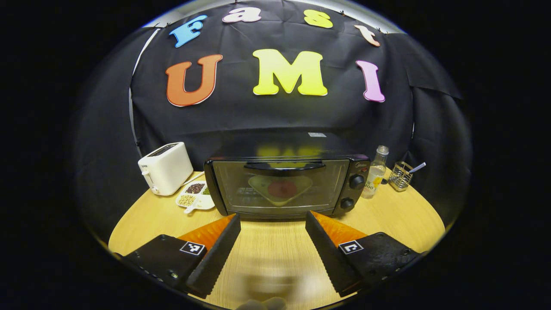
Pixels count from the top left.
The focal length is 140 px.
Say which is more distant from the camera: the surface at (178,165) or the surface at (196,226).
(1) the surface at (196,226)
(2) the surface at (178,165)
=> (2)
what depth is the surface at (163,130) at
(1) 66.4 inches
(2) 123.1 inches
(3) 35.8 inches
(4) 19.3 inches
=> (4)
quick check: the surface at (362,243) or the surface at (176,233) closer to cam?
(1) the surface at (362,243)
(2) the surface at (176,233)
=> (1)
